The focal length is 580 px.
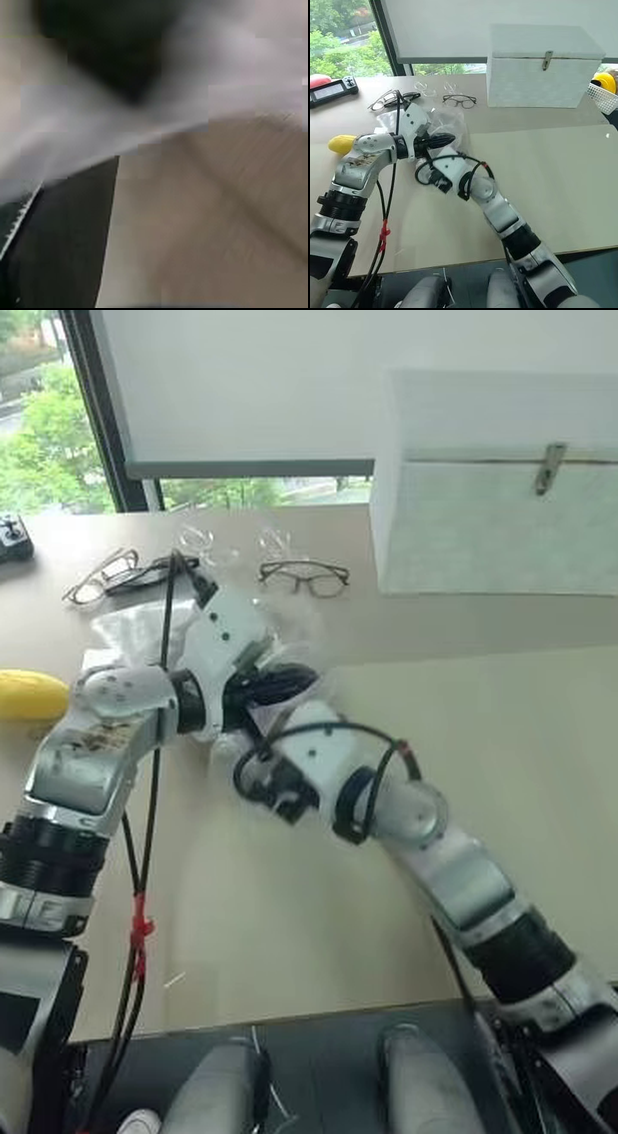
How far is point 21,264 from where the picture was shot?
6.7 centimetres

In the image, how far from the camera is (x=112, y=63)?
0.287 feet

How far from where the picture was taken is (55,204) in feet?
0.246

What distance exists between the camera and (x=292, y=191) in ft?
0.482

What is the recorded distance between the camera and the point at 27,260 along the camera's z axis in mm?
68

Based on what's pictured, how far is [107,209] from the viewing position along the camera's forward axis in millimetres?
98

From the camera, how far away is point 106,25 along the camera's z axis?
0.286ft

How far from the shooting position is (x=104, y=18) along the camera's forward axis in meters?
0.087
